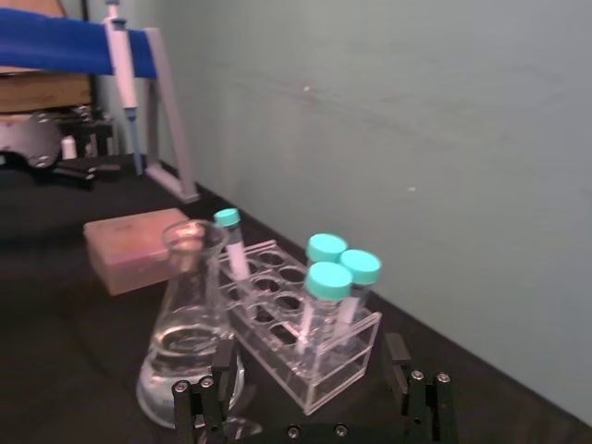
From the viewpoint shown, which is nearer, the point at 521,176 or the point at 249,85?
the point at 521,176

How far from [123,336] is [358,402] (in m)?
0.230

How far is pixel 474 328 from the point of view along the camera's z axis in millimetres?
683

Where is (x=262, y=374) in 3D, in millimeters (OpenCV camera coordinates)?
(-30, 140, 336)

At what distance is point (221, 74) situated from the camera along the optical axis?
103.3 cm

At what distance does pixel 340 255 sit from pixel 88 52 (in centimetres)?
46.2

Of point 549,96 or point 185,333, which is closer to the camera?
point 185,333

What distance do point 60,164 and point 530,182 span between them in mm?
626

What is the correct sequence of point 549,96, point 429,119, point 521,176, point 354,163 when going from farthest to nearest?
point 354,163 → point 429,119 → point 521,176 → point 549,96

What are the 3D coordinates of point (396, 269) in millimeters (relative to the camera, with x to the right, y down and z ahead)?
(216, 99, 772)

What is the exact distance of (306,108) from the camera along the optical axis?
2.760ft

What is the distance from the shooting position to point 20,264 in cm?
42.5

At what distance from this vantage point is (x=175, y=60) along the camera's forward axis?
118.6 cm

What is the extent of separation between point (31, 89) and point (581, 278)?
2062 mm

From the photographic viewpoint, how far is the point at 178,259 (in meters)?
0.235

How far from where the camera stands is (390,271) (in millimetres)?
785

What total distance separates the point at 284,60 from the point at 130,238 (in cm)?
61.6

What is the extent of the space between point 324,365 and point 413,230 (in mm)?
481

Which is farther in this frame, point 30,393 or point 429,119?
point 429,119

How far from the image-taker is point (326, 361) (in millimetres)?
304

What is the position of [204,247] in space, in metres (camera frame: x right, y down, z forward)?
(-0.062, 0.017, 0.253)

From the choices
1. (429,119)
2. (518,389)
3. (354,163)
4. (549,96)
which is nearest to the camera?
(518,389)

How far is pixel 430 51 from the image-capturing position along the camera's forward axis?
616mm
